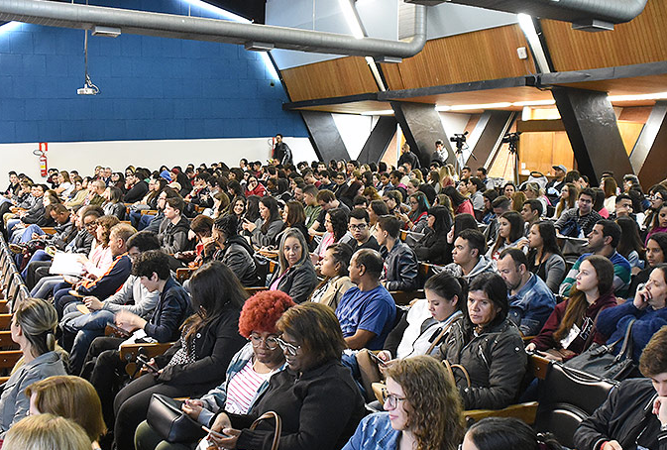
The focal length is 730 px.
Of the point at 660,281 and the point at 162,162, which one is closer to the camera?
the point at 660,281

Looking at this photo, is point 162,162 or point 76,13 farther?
point 162,162

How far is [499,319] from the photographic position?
3090 millimetres

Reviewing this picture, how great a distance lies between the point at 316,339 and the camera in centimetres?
264

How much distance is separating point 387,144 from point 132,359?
1675 centimetres

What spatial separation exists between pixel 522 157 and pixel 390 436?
15.4 m

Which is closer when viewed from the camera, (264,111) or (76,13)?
(76,13)

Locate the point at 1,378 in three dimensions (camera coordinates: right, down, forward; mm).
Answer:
(-1624, 749, 3628)

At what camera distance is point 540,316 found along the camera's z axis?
157 inches

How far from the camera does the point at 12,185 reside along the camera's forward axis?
45.8 feet

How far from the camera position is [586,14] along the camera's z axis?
332 inches

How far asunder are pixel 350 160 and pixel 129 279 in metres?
15.7

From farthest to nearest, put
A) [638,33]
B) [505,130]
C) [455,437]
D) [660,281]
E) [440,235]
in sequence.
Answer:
[505,130]
[638,33]
[440,235]
[660,281]
[455,437]

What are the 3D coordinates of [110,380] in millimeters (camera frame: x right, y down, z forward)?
(-1228, 855, 4070)

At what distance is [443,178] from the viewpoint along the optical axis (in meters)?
10.9

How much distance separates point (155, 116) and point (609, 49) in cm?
1169

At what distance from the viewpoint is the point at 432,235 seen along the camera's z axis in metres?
6.54

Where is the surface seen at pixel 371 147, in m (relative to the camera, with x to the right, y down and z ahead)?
(1.05, -2.16, 20.30)

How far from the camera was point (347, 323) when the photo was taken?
4.01m

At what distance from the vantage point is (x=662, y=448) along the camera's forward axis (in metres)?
2.23

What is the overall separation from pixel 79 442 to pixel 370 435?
89 centimetres

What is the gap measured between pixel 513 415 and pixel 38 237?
6.30 meters

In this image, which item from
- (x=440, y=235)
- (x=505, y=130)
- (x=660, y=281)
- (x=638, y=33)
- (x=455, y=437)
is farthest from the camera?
(x=505, y=130)
